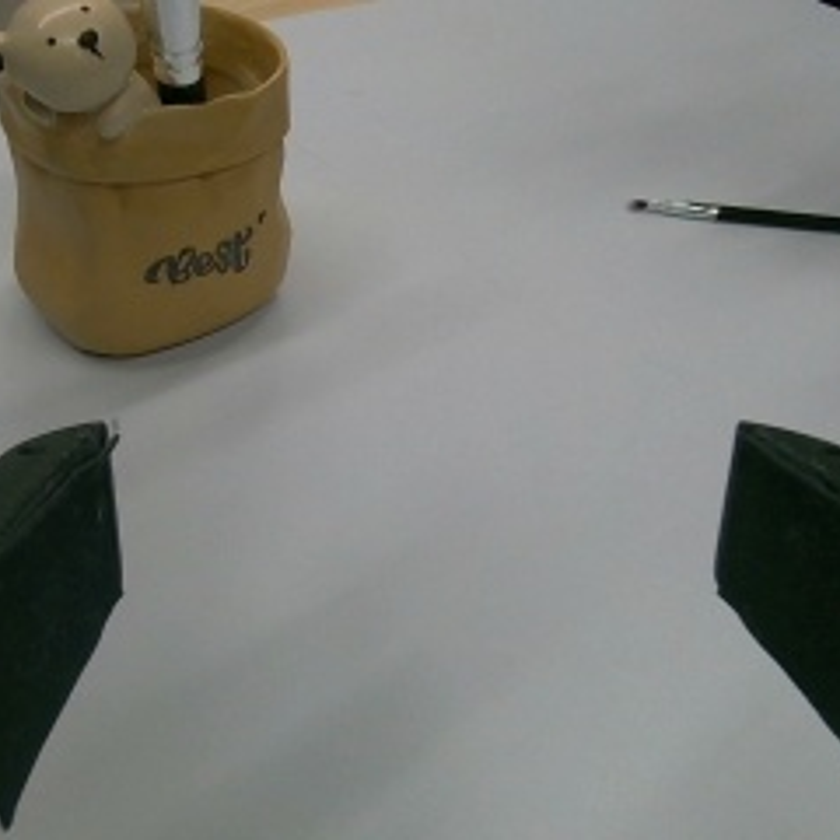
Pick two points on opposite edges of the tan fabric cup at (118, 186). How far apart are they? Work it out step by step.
Real span ≈ 7.4 cm
Endpoints: (18, 197), (283, 169)
Span in pixels = √((283 − 18)² + (197 − 169)²) = 266 px
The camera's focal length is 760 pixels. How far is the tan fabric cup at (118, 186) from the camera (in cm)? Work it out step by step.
Distance from the camera = focal length × real span / span in pixels = 760 × 7.4 / 266 = 21.1 cm
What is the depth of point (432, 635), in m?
0.181
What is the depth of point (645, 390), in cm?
24.5
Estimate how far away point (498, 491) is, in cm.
21.2
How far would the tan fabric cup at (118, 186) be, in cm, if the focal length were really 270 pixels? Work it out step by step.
Distance from the camera = focal length × real span / span in pixels = 270 × 7.4 / 266 = 7.5 cm
